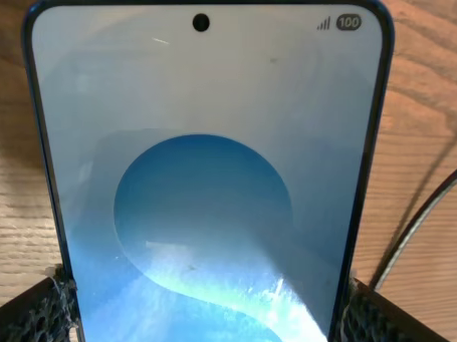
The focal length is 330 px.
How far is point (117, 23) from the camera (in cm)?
6.7
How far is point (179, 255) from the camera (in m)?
0.09
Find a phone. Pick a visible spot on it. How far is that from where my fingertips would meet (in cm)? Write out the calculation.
Where the fingertips would meet: pixel (205, 296), depth ≈ 9.5 cm
Phone: pixel (207, 98), depth ≈ 7.3 cm
Forward = object depth - fingertip depth = 7.3 - 9.5 = -2.2 cm
Right of the fingertips ≈ 0.1 cm
Down from the fingertips ≈ -5.2 cm
Total distance = √(forward² + right² + down²) = √((-2.2)² + 0.1² + (-5.2)²) = 5.6 cm
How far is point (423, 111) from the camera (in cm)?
16.1
